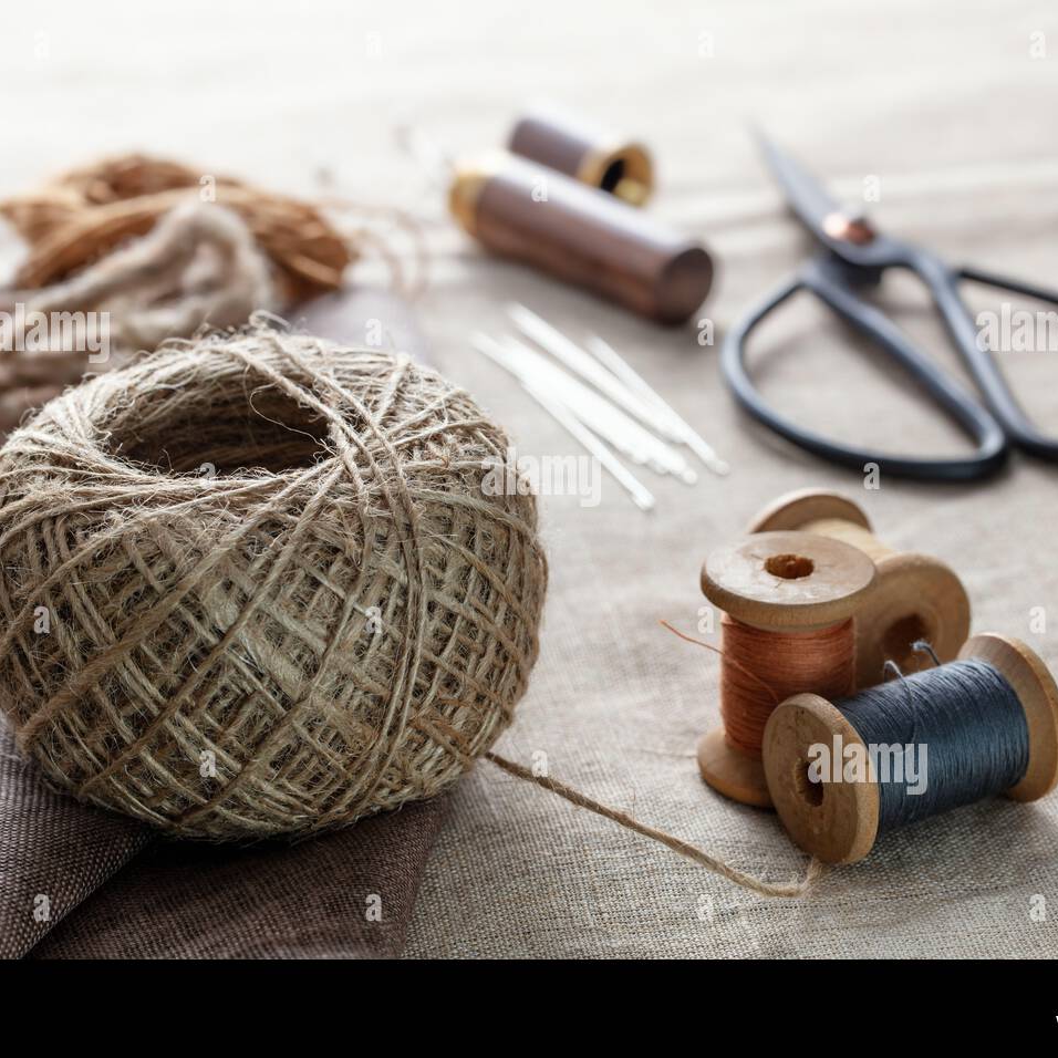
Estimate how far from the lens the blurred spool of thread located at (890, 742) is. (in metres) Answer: 0.323
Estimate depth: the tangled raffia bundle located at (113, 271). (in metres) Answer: 0.446
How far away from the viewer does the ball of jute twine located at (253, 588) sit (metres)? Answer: 0.300
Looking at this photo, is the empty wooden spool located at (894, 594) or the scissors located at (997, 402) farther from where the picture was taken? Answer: scissors
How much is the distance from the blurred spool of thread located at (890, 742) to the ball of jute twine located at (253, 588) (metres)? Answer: 0.091
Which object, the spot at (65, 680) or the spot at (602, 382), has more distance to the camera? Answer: spot at (602, 382)
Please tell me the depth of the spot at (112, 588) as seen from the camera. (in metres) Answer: 0.303
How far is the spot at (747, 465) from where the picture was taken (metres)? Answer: 0.433
